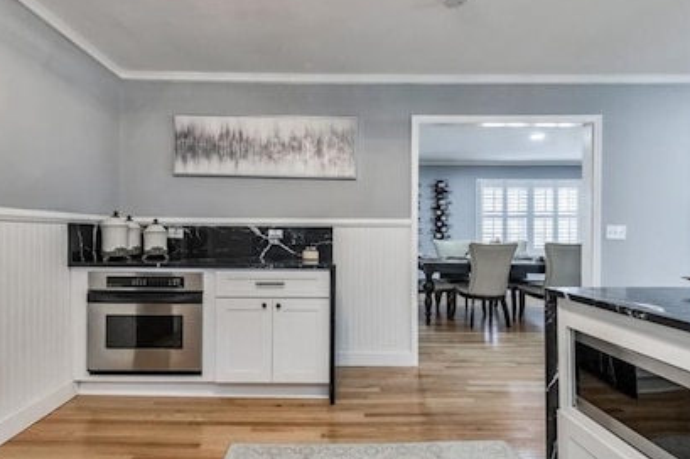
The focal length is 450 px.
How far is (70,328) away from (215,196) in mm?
1409

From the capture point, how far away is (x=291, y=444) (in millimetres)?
2177

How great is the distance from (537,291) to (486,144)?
287 cm

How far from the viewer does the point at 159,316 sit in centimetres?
282

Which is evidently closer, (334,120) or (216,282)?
(216,282)

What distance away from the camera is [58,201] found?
269 centimetres

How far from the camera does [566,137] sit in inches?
264

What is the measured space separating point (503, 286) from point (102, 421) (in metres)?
4.11

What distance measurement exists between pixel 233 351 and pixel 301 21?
80.7 inches

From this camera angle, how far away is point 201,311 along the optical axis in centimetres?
284

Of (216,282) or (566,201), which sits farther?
(566,201)

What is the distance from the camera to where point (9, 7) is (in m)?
2.30

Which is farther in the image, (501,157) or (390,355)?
(501,157)

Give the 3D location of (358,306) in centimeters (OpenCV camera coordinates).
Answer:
(10, 62, 361)

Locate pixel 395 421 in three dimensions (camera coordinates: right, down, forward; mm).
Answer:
(280, 1076, 2495)

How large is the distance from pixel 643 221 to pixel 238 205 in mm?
3247

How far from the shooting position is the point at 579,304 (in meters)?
1.73

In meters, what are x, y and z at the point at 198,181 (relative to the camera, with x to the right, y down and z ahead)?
(-1.18, -0.38, 3.62)

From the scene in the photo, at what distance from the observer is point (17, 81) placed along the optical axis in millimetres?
2349

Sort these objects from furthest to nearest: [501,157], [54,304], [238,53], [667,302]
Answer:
[501,157], [238,53], [54,304], [667,302]

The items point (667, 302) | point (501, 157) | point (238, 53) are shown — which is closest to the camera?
point (667, 302)

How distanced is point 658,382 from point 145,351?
2667 millimetres

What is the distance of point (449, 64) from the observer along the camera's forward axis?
3.45m
